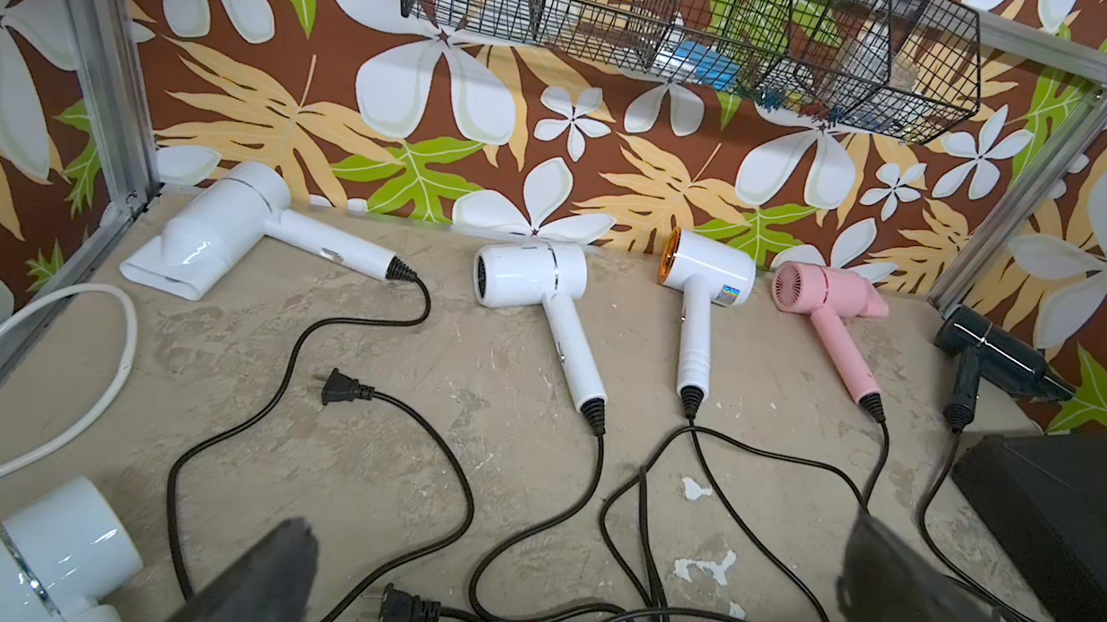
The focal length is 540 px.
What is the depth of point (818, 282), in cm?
73.0
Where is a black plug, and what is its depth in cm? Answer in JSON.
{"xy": [406, 610], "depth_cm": 35.7}
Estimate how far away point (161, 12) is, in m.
0.548
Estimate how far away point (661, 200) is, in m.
0.769
